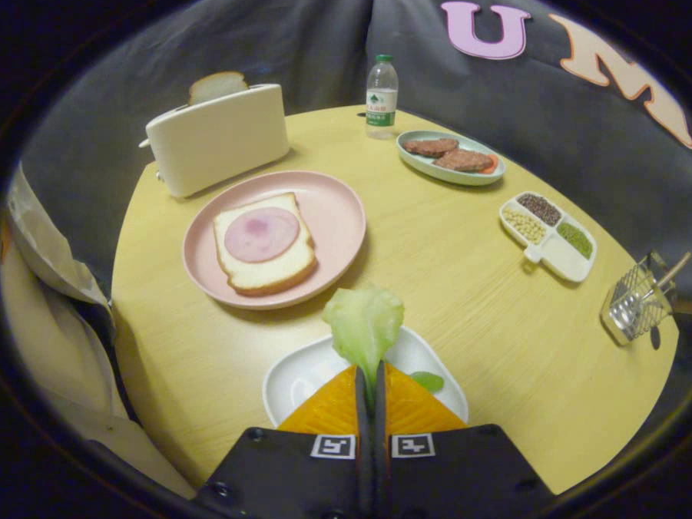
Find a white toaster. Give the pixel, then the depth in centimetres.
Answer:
218,137, 29 centimeters
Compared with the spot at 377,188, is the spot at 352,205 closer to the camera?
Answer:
Yes.
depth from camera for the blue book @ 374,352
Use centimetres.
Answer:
Not in the image.
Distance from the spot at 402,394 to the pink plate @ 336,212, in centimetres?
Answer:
24 centimeters.
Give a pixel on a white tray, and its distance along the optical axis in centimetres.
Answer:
294,381, 18 centimeters
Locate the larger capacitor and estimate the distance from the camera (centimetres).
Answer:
Not found.
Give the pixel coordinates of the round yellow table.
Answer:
453,289
